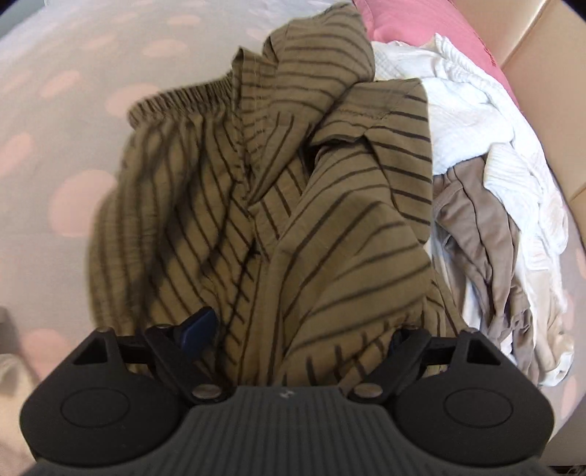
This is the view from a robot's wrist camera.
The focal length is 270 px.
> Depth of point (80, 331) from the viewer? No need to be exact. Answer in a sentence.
Looking through the camera, point (80, 331) is about 15 cm away.
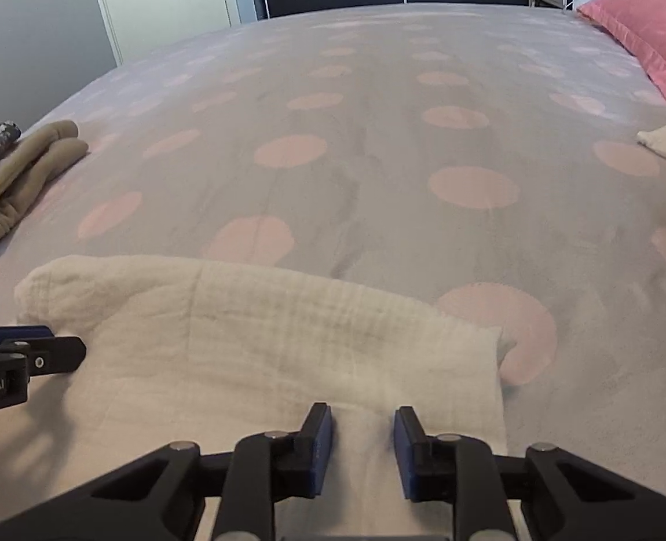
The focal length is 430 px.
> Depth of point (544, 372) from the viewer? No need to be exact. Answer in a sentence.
Looking through the camera, point (544, 372) is about 20 cm away.
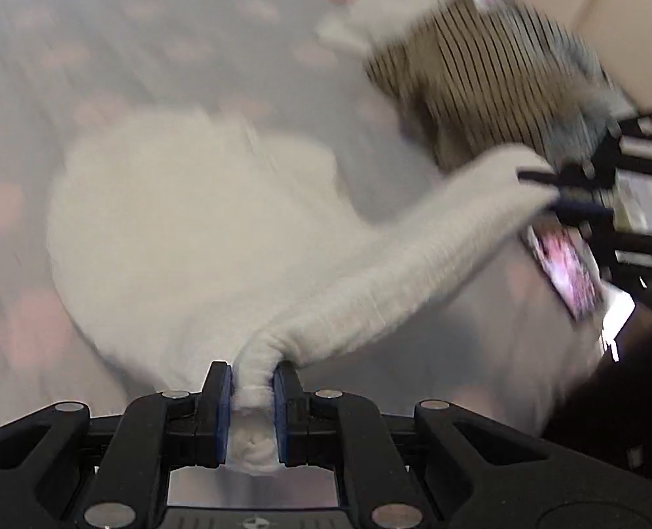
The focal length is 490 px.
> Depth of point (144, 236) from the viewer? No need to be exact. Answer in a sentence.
Looking through the camera, point (144, 236) is about 41 cm away.
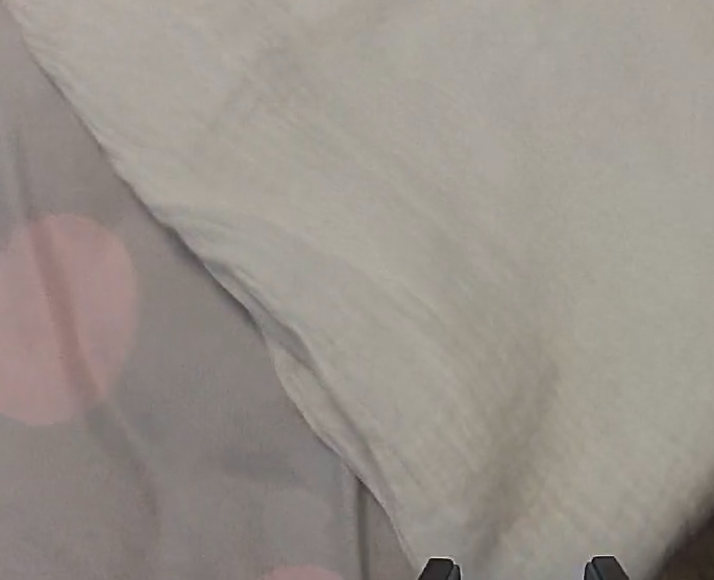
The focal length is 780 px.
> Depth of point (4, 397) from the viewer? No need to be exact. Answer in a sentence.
Looking through the camera, point (4, 397) is about 26 cm away.
